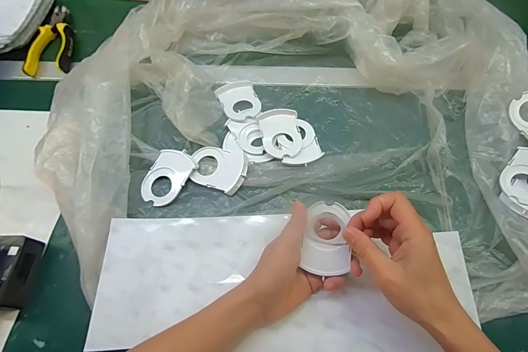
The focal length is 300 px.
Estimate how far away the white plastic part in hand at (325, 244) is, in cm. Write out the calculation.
Edges: (324, 202), (324, 277)
Physical span ≈ 8.1 cm
Span in the image = 277 − 202 = 75 px
Distance from the camera = focal length × physical span / span in the image = 300 × 8.1 / 75 = 32.4 cm
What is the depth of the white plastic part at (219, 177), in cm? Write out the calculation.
Edges: (189, 176), (245, 176)
Physical span ≈ 7.5 cm
Span in the image = 245 − 189 = 56 px
Distance from the camera = focal length × physical span / span in the image = 300 × 7.5 / 56 = 40.2 cm
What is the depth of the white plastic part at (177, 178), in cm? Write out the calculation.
Edges: (186, 153), (153, 205)
Physical span ≈ 8.2 cm
Span in the image = √((186 − 153)² + (205 − 153)²) = 62 px
Distance from the camera = focal length × physical span / span in the image = 300 × 8.2 / 62 = 39.7 cm
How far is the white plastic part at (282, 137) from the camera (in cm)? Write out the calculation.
Edges: (269, 110), (281, 159)
Physical span ≈ 7.1 cm
Span in the image = √((281 − 269)² + (159 − 110)²) = 50 px
Distance from the camera = focal length × physical span / span in the image = 300 × 7.1 / 50 = 42.6 cm
